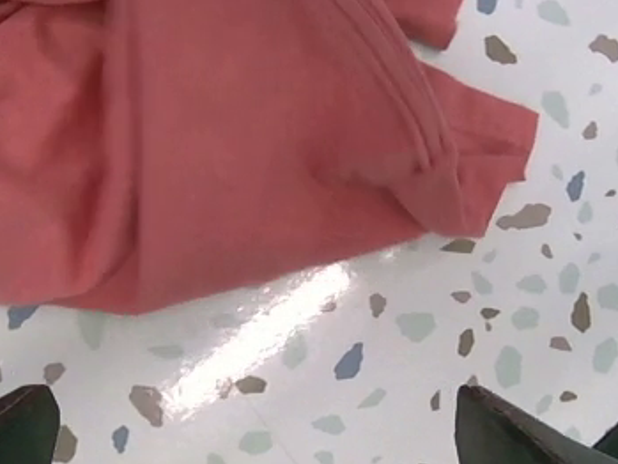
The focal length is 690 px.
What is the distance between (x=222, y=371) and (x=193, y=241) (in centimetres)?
6.9

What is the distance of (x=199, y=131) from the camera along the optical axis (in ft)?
0.85

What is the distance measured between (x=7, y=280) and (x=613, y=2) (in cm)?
32.1

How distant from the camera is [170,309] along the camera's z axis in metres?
0.30

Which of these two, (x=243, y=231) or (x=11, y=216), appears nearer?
(x=11, y=216)

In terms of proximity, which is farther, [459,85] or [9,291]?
[459,85]

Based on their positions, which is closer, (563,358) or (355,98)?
(355,98)

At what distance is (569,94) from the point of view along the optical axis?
1.174 ft

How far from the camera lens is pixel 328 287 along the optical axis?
319 mm

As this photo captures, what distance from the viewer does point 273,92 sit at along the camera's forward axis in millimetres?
265

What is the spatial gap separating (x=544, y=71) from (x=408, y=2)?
0.09 metres

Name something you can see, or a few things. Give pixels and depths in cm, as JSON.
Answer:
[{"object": "shirt", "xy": [121, 84], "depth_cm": 25.6}]

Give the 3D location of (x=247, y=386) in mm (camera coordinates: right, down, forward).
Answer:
(-28, 70, 307)

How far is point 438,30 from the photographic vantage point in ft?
1.06

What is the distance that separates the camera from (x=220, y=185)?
0.27m

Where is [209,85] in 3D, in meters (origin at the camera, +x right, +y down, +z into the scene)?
(-0.036, -0.053, 0.256)

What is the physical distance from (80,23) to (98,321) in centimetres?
11.9

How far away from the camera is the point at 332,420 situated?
0.32 m
